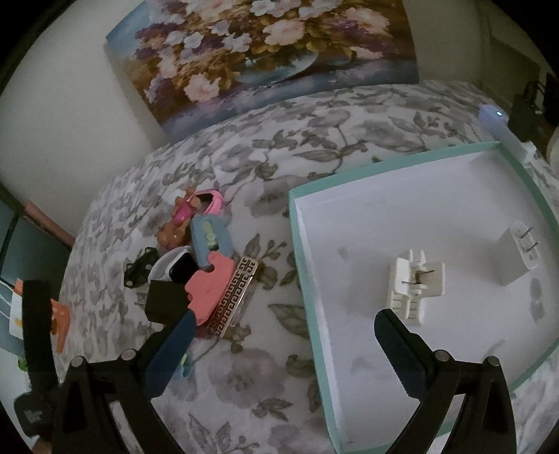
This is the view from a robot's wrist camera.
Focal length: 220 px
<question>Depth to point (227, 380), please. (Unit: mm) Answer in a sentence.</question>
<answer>I'd estimate 166 mm.</answer>
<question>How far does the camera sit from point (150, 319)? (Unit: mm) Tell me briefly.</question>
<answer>177 mm from the camera.</answer>
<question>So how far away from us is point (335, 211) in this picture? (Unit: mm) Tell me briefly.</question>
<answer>205 mm or so.</answer>
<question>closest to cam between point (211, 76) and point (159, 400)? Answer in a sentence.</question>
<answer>Point (159, 400) is in front.</answer>
